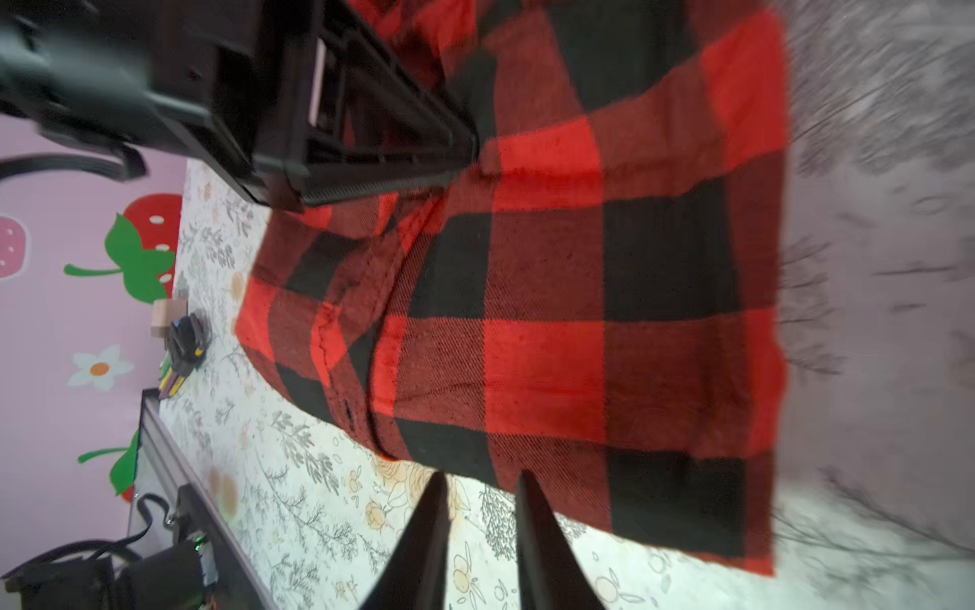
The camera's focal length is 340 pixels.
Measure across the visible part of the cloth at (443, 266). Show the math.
Actual size: about 24.5 cm
Edges: (258, 254), (776, 288)
Size in the image = sqrt((776 - 258)^2 + (288 - 254)^2) = 519 px
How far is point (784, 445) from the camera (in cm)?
11.2
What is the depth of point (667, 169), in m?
0.117
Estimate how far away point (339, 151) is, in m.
0.123
